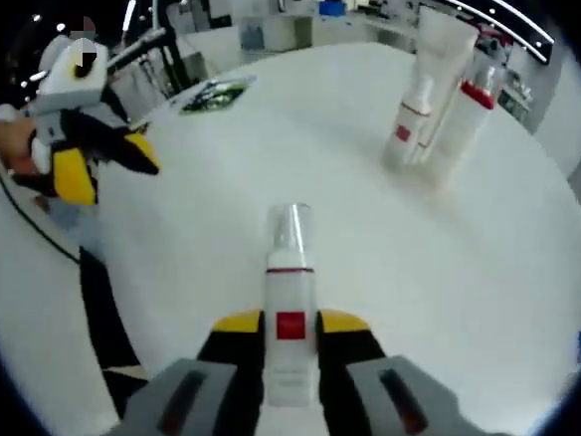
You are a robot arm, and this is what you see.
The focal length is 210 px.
distance from point column 231, row 78 to the white bottle at column 290, row 271? No need to be exact.
48 cm
distance from the tube at column 426, row 77 to point column 460, row 241? No need to be exact.
17 cm
distance from point column 162, row 137 to point column 351, row 154? No need to be exact.
30 cm
distance from point column 443, row 309 to point column 311, row 115? No need to be exact.
29 cm
Is the white bottle at column 290, row 271 nearer to the point the photo was taken from than point column 202, row 224? (Y/N)
Y
